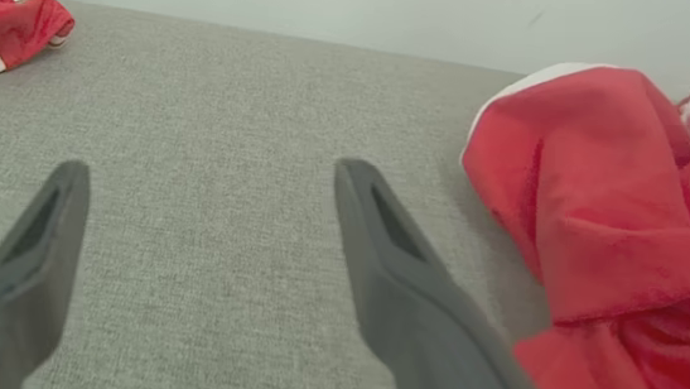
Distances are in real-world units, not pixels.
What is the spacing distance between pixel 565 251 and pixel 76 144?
215 millimetres

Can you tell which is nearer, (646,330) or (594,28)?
(646,330)

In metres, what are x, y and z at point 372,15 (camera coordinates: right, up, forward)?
(0.027, 0.184, 0.645)

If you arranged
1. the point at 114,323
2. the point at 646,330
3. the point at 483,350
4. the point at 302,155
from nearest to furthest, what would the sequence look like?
the point at 483,350 → the point at 114,323 → the point at 646,330 → the point at 302,155

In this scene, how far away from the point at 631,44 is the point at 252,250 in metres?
0.572

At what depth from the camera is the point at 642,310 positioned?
238 mm

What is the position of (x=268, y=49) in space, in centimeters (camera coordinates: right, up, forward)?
(-5.4, 10.2, 42.8)

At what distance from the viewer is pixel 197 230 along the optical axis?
0.255 metres

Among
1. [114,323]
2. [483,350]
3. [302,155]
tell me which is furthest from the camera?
[302,155]

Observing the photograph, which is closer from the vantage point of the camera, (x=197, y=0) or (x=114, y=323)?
(x=114, y=323)

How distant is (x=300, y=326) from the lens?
23.2 centimetres

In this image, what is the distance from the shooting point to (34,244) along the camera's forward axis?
0.084 m

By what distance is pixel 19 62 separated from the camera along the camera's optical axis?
12.86 inches

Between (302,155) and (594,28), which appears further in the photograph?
(594,28)

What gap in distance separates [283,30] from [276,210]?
1.343 ft

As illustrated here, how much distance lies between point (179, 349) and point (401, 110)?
0.727 ft

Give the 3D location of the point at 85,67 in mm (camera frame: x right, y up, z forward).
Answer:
(-154, 76, 343)

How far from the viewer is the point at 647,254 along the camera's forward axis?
0.746ft

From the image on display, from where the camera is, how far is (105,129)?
29.4cm

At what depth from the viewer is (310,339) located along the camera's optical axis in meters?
0.229

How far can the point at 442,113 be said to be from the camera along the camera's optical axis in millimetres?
394

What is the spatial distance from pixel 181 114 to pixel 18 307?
0.257m

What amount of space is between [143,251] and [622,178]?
18.8 centimetres
